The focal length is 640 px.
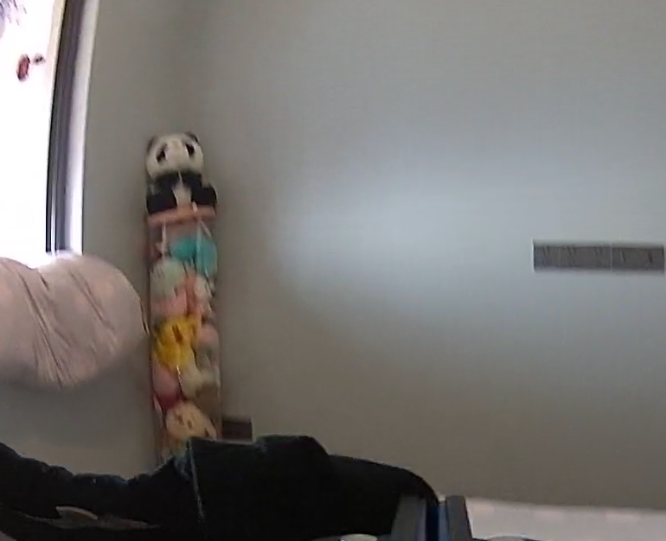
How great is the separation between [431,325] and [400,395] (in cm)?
27.1

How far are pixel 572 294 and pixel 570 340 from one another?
0.501 ft

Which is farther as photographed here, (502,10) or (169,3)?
(169,3)

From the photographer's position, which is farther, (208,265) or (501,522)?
(208,265)

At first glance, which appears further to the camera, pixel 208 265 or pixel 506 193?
pixel 208 265

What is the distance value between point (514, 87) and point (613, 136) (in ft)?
1.23

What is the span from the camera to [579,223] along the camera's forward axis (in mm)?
2001

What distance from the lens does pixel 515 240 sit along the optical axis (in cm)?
208.7

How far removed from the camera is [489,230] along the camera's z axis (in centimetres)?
212.5

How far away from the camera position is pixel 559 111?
6.673 ft

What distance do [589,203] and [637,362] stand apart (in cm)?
54.2

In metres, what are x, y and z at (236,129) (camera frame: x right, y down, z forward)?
(-0.390, -0.561, 2.524)

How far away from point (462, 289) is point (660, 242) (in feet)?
2.23

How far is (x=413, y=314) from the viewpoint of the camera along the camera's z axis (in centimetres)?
221.9

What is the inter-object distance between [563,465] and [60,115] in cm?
216.1

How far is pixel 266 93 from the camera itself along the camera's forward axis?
2471 mm

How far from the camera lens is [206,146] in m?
2.58

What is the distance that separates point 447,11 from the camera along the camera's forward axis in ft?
7.18

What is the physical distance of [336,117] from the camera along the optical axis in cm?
235.5

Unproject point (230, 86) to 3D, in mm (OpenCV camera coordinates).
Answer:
(-426, -743, 2541)

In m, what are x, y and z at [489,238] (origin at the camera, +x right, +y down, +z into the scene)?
(0.515, -0.113, 2.124)

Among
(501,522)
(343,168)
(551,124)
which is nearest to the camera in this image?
(501,522)

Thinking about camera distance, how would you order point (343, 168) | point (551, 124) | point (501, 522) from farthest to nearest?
1. point (343, 168)
2. point (551, 124)
3. point (501, 522)
